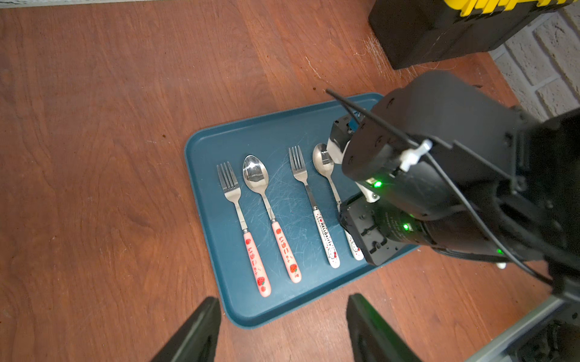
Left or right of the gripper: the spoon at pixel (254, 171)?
The spoon at pixel (254, 171)? left.
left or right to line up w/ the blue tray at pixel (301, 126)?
Right, judging by the image.
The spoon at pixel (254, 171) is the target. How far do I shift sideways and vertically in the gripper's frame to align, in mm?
Shift 46 mm left and 30 mm down.
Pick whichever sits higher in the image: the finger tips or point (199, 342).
The finger tips are higher in the image.
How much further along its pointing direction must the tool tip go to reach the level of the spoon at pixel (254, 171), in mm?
I'd say 212 mm.
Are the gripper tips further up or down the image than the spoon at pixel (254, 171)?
In the image, the gripper tips appear further down.
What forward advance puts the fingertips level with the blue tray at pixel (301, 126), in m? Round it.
Around 0.30 m forward.
